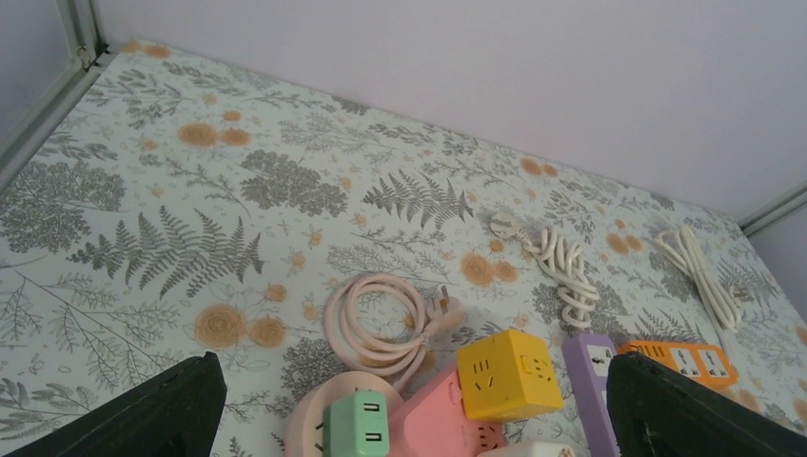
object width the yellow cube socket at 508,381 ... 0.08 meters.
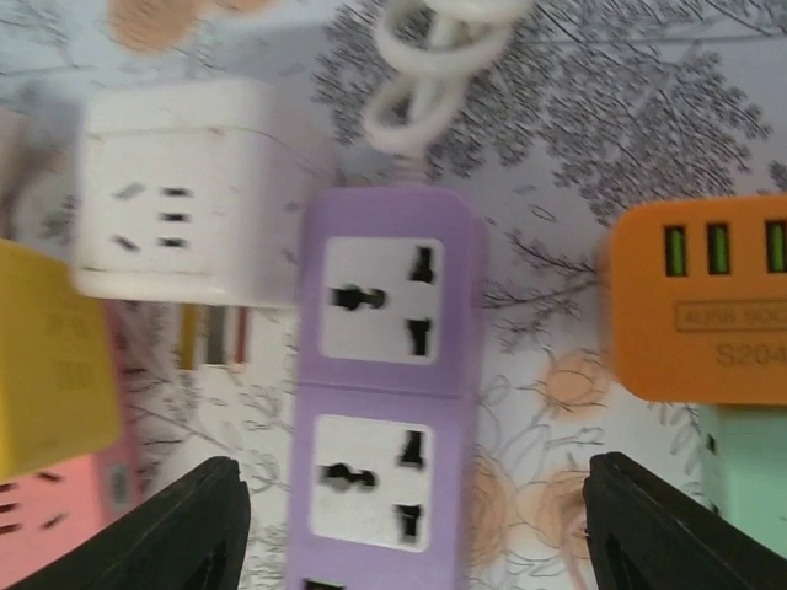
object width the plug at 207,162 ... 0.06 meters.
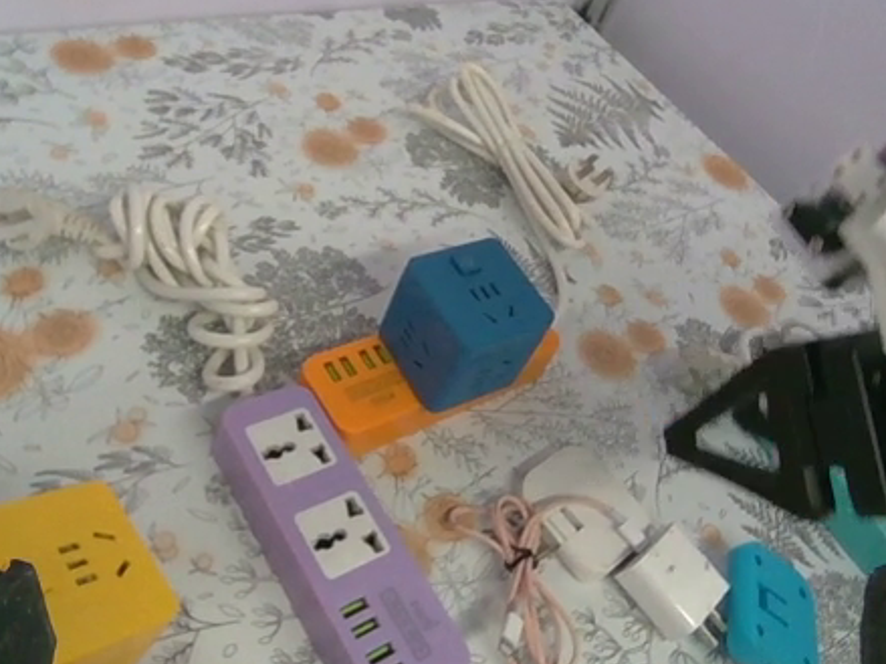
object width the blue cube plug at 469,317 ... 0.08 meters.
